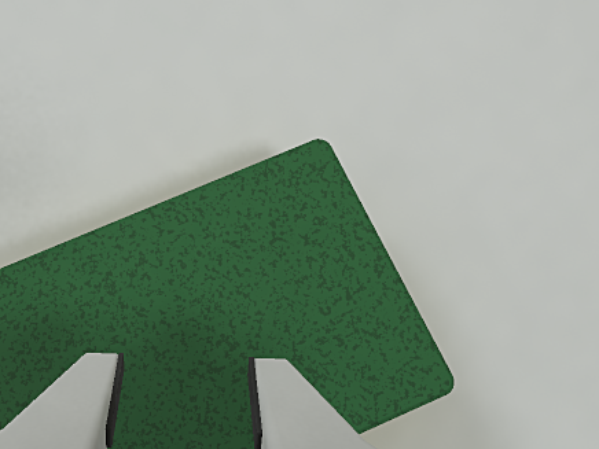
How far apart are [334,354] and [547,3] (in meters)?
0.14

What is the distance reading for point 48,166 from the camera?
186 millimetres

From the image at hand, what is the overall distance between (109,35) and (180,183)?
0.188 ft

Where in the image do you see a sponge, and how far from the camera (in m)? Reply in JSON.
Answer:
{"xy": [199, 327], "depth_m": 0.149}

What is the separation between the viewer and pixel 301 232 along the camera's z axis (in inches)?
6.22

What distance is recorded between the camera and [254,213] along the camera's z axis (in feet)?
0.52

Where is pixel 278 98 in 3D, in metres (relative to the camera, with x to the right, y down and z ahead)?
(-0.007, -0.040, 0.201)

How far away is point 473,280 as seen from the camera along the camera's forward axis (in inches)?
7.54

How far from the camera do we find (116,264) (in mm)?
150

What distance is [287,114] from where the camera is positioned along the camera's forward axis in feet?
0.65

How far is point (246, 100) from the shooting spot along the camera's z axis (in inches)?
7.84

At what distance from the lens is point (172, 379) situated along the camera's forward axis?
14.5cm

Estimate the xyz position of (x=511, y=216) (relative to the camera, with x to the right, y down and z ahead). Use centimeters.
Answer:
(6.0, -0.3, 19.8)

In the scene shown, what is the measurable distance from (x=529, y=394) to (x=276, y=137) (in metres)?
0.10
